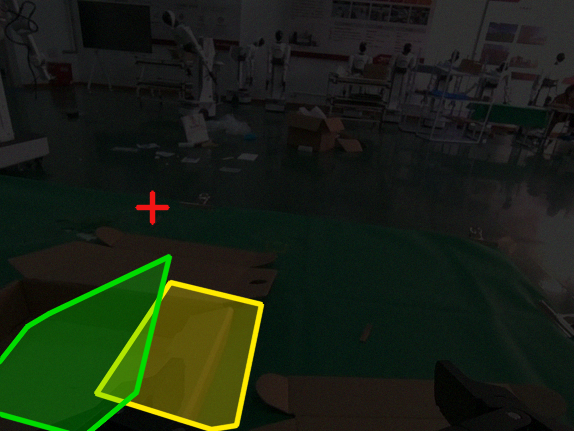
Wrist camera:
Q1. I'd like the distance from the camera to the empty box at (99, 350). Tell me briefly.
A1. Close to 37.9 cm.

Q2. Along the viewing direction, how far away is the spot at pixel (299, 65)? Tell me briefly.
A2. 559.3 cm or so.

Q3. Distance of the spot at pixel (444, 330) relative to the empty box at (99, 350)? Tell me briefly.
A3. roughly 42.0 cm

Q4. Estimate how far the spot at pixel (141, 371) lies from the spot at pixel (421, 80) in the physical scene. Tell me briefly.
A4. Somewhere around 581.2 cm.

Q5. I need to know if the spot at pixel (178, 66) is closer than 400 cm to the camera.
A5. no

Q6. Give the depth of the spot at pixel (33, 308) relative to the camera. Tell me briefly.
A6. Maybe 41.0 cm.

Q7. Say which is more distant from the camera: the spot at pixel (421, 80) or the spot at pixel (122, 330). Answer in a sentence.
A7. The spot at pixel (421, 80) is the farther one.

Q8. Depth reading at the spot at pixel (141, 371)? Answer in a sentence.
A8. Its depth is about 35.9 cm.

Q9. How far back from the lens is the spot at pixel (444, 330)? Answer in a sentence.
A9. The spot at pixel (444, 330) sits about 46.0 cm away.

